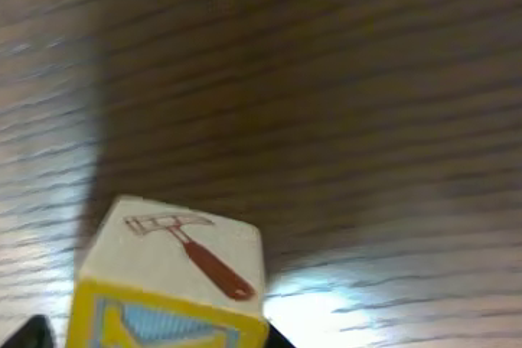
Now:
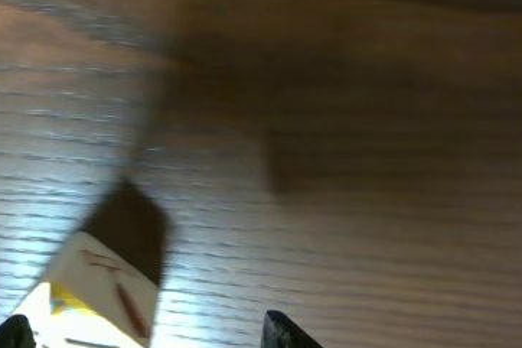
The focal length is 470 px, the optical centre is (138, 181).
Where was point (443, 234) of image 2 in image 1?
[511, 34]
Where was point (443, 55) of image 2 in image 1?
out of view
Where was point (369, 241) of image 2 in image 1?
[394, 81]
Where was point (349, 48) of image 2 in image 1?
out of view
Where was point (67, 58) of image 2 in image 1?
out of view
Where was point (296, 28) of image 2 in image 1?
out of view
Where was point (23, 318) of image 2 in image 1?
on the gripper
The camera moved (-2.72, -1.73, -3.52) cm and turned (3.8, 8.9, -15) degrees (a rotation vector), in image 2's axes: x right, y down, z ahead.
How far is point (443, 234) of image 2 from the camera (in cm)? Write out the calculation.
In image 1: (511, 34)
Lens distortion: too large to triangulate
Depth ≈ 12.0 cm
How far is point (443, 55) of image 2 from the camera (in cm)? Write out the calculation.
In image 1: out of view, so can't triangulate
Depth ≈ 11.0 cm
